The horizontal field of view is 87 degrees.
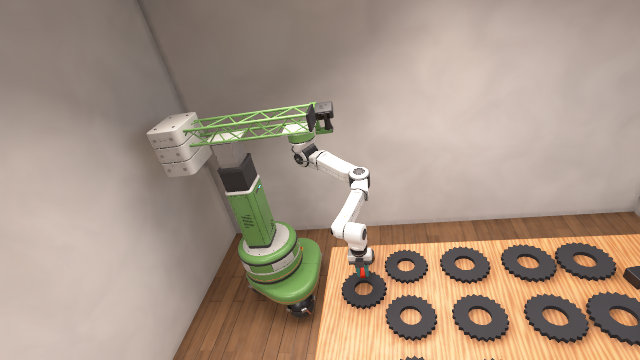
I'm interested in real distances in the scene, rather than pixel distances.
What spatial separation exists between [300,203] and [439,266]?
5.111ft

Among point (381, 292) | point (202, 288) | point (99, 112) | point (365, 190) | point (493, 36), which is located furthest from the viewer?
point (202, 288)

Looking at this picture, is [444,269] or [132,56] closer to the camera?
[444,269]

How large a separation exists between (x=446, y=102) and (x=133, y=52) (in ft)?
6.533

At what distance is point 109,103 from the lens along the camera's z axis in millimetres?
1838

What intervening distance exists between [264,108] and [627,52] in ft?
7.240

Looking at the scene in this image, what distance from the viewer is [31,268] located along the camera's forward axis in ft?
4.529

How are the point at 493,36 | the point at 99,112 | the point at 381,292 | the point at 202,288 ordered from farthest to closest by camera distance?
the point at 202,288, the point at 493,36, the point at 99,112, the point at 381,292

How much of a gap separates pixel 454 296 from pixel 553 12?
5.454ft

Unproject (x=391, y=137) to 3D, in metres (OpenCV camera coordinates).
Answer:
(0.509, -0.302, 2.384)

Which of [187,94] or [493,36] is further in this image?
[187,94]

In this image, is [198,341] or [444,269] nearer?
[444,269]

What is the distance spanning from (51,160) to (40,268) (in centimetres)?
46.9

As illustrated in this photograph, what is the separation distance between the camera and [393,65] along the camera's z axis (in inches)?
83.23

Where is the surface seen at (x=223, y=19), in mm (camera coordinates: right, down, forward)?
(-606, -1008, 2104)

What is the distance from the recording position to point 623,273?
124.6 cm

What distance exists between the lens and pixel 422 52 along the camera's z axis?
2.049m

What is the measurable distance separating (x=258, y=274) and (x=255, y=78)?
129.9 centimetres

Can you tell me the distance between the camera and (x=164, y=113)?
7.476 ft

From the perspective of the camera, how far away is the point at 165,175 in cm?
223.4

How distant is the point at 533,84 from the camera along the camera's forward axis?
206.1cm

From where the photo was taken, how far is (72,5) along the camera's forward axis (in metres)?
1.669

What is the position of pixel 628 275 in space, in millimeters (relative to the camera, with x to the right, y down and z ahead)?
(1110, 343, 1206)
